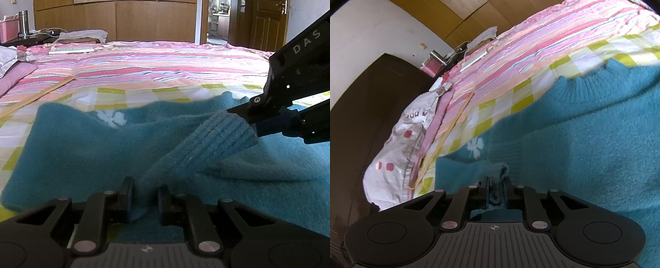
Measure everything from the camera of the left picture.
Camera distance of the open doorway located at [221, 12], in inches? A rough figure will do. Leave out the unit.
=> 198
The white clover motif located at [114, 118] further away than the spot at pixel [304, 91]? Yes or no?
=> yes
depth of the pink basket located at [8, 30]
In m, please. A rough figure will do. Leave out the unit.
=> 0.92
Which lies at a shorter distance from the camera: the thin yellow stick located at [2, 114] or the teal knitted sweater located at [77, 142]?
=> teal knitted sweater
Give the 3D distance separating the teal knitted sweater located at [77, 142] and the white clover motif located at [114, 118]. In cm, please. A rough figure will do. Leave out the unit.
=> 10
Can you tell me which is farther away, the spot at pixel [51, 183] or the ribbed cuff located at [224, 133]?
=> spot at pixel [51, 183]
